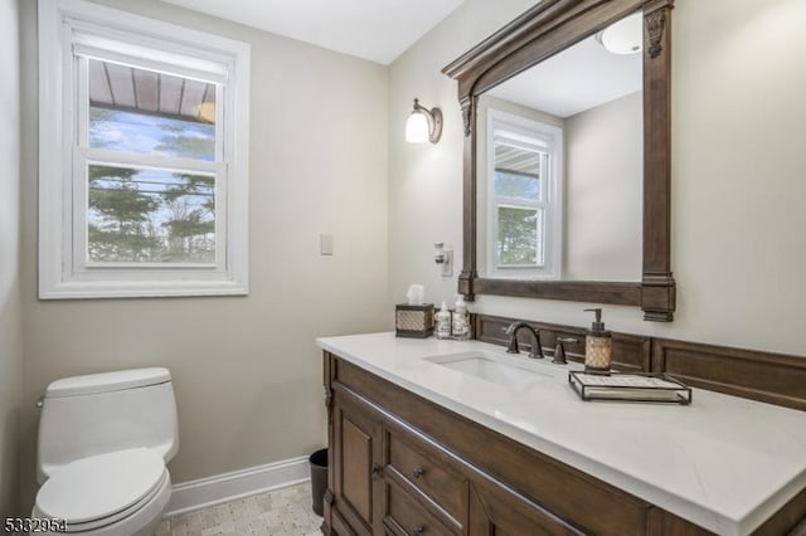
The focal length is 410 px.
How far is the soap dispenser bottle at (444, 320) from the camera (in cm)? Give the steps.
Opposite edges: (443, 301), (443, 338)
Actual size: about 16.7 cm
Size in the image = 338 - 301 = 37 px
Depth = focal length * actual size / size in the image = 410 * 16.7 / 37 = 185.1 cm
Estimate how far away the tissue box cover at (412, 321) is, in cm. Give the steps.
Opposite edges: (394, 321), (433, 321)
Actual size: about 17.9 cm
Size in the image = 433 - 394 = 39 px
Depth = focal length * actual size / size in the image = 410 * 17.9 / 39 = 188.2 cm
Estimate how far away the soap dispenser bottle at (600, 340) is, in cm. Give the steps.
Opposite edges: (599, 307), (598, 373)
Actual size: about 19.1 cm
Size in the image = sqrt((599 - 598)^2 + (373 - 307)^2) = 66 px
Depth = focal length * actual size / size in the image = 410 * 19.1 / 66 = 118.7 cm
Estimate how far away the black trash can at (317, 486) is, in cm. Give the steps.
Opposite edges: (319, 449), (319, 516)
Actual size: about 33.8 cm
Size in the image = 516 - 449 = 67 px
Depth = focal length * actual size / size in the image = 410 * 33.8 / 67 = 206.8 cm
